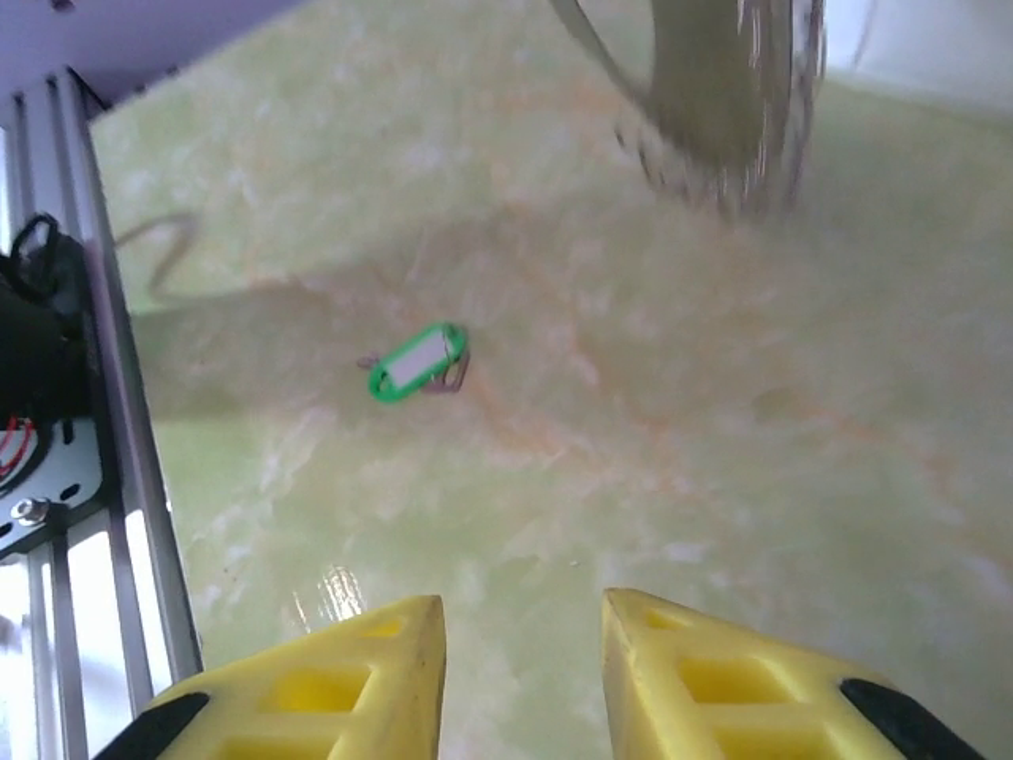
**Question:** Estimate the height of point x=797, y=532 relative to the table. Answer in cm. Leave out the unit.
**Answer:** 0.0

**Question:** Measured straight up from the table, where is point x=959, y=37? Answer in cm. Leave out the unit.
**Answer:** 3.4

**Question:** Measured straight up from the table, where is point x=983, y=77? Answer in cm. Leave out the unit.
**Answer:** 1.9

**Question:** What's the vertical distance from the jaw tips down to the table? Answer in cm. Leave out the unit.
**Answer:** 13.2

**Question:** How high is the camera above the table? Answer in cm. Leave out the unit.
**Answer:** 22.8

